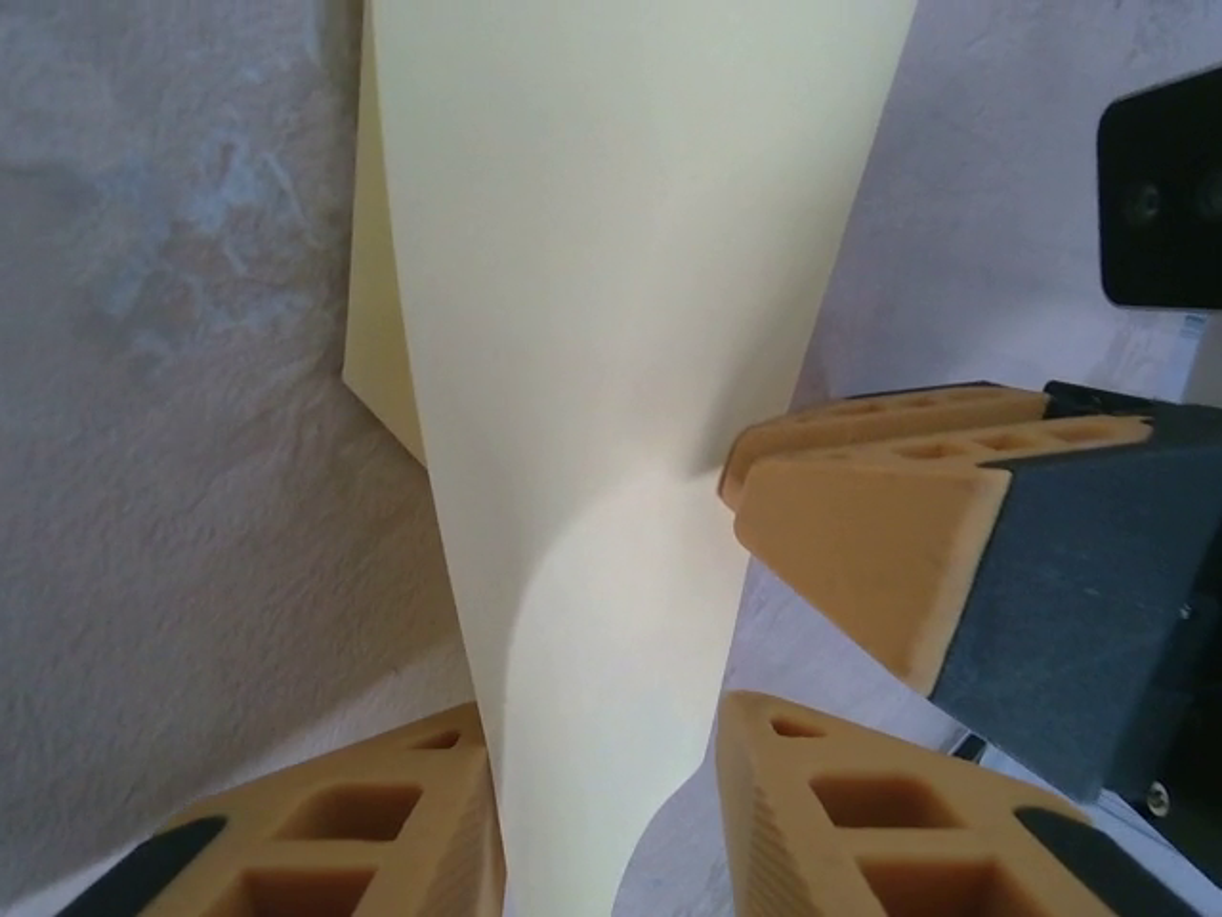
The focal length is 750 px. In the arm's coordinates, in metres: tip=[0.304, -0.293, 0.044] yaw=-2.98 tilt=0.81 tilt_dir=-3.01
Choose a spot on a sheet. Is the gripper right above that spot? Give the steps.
Sheet: at (613, 323)
Spot straight below the gripper: (483, 629)
Offset right in the picture: about 0.025 m
Offset up in the picture: about 0.042 m
Picture right, in the arm's axes = (cos(yaw), sin(yaw)) = (cos(-2.98), sin(-2.98)) = (-0.987, -0.161)
Picture up, in the arm's axes = (-sin(yaw), cos(yaw)) = (0.161, -0.987)
Move = offset right * picture right + offset up * picture up = 0.025 * (-0.987, -0.161) + 0.042 * (0.161, -0.987) = (-0.018, -0.045) m
Goal = tip + move = (0.304, -0.293) + (-0.018, -0.045) = (0.286, -0.338) m
Distance to move = sqrt((-0.018)^2 + (-0.045)^2) = 0.048 m
Lined up (within 0.02 m)? 0.048 >= 0.02, so no
